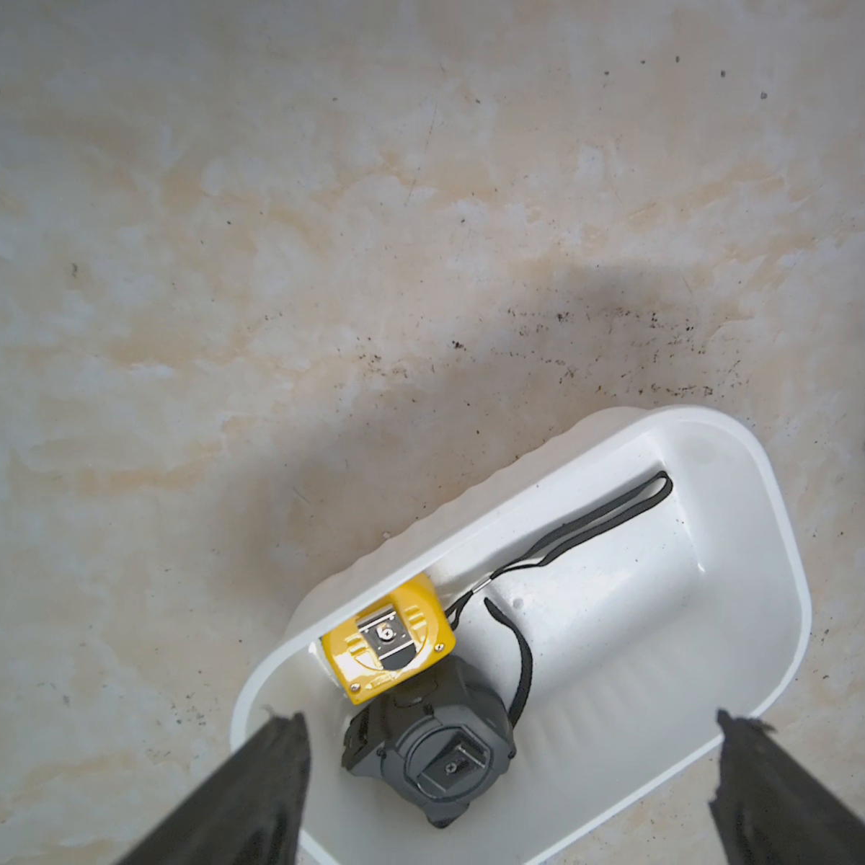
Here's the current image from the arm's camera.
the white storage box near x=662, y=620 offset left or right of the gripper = Right 9.9 centimetres.
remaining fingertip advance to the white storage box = 15.3 centimetres.
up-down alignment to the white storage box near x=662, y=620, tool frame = Down 12.1 centimetres.
